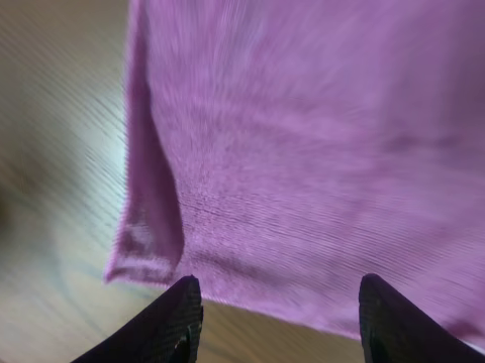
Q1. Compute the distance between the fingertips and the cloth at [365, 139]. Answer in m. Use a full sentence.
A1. The cloth at [365, 139] is located 0.123 m from the end effector's fingertips.

